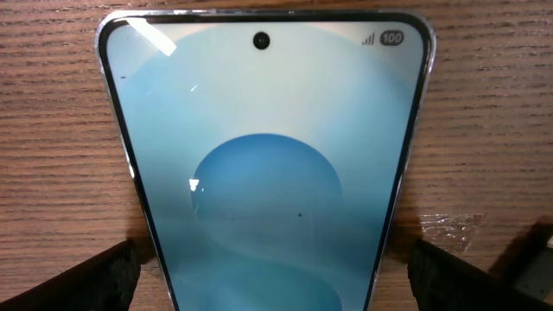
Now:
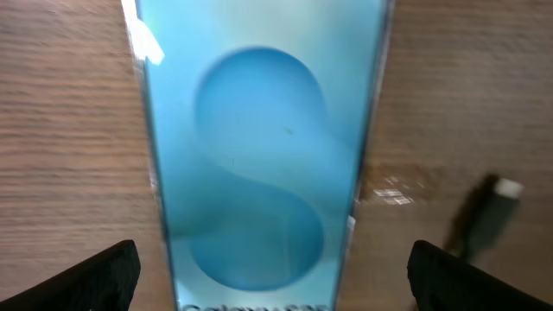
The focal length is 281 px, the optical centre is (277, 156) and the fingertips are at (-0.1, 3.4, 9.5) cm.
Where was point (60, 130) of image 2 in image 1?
[44, 198]
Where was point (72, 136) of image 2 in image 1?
[57, 204]
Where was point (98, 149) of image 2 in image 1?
[86, 214]
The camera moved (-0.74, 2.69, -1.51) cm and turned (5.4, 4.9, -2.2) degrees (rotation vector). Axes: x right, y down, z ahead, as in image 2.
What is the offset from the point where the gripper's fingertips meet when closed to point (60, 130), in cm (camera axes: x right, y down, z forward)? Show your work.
Match in image 1: (44, 198)
Lens distortion: small
Without the rotation = (44, 198) rotated by (-5.4, -4.9, 2.2) degrees = (-7, 220)
Shift in y = 220 - 130 = 90 px
Pixels from centre = 220 - 156 = 64 px
Depth = (focal length * move down - pixels from centre * move ahead) / shift = (281 * 2.69 - 64 * (-1.51)) / 90 = (755.89 - (-96.64)) / 90 = 852.53 / 90 = 9.5 cm
Right of the camera = (x - centre x) * depth / focal length = (60 - 277) * 9.5 / 281 = -7.3 cm
Down from the camera = (y - centre y) * depth / focal length = (130 - 156) * 9.5 / 281 = -0.9 cm
Offset = (right, down, depth) - fingertips = (-7.3, -0.9, 9.5) - (-0.1, 3.4, 9.5) = (-7.2, -4.3, 0.0) cm
Between the fingers? no
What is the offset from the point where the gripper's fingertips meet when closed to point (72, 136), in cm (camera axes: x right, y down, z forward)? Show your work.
Match in image 1: (57, 204)
Lens distortion: small
Without the rotation = (57, 204) rotated by (-5.4, -4.9, 2.2) degrees = (8, 227)
Shift in y = 227 - 136 = 91 px
Pixels from centre = 227 - 156 = 71 px
Depth = (focal length * move down - pixels from centre * move ahead) / shift = (281 * 2.69 - 71 * (-1.51)) / 91 = (755.89 - (-107.21)) / 91 = 863.1 / 91 = 9.5 cm
Right of the camera = (x - centre x) * depth / focal length = (72 - 277) * 9.5 / 281 = -6.9 cm
Down from the camera = (y - centre y) * depth / focal length = (136 - 156) * 9.5 / 281 = -0.7 cm
Offset = (right, down, depth) - fingertips = (-6.9, -0.7, 9.5) - (-0.1, 3.4, 9.5) = (-6.8, -4.1, 0.0) cm
Between the fingers? no
